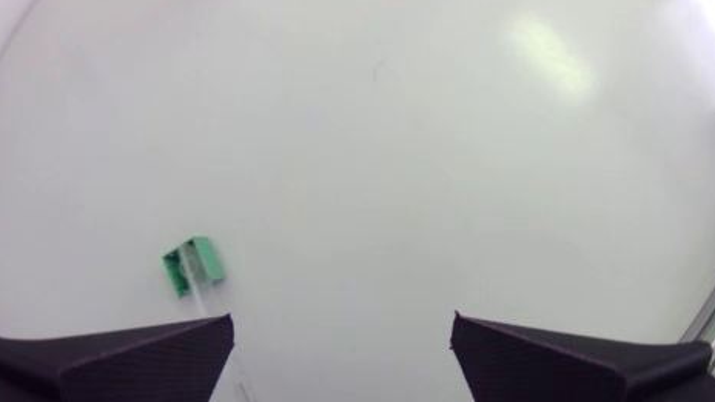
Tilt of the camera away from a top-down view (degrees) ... 9
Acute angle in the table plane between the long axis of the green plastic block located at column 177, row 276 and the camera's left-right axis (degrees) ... 70
